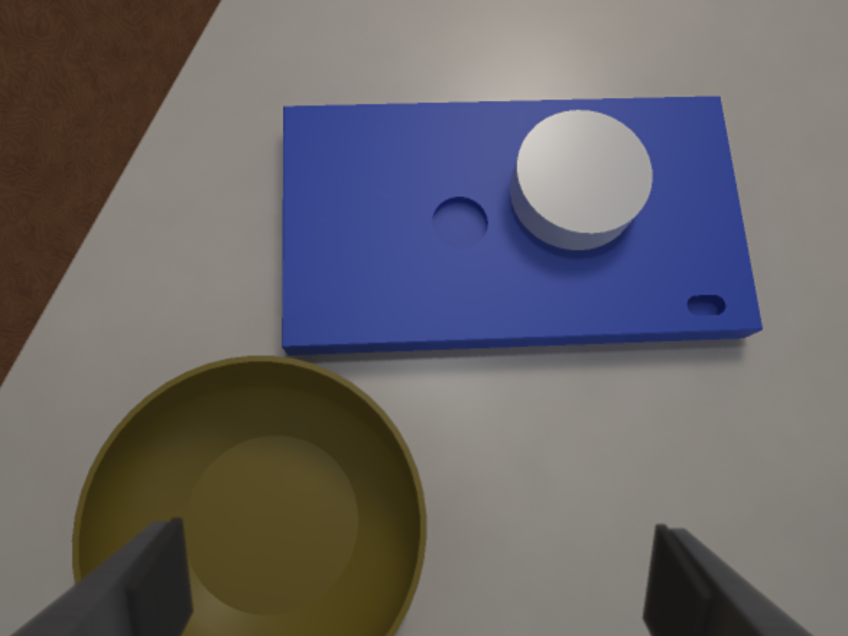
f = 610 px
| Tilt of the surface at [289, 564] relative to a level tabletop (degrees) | 0 |
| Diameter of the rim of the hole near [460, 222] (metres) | 0.021 |
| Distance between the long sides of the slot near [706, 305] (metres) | 0.008 |
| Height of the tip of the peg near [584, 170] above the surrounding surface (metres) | 0.016 |
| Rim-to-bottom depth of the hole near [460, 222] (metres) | 0.004 |
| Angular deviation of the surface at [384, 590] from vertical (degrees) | 39 |
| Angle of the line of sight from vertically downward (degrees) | 16 |
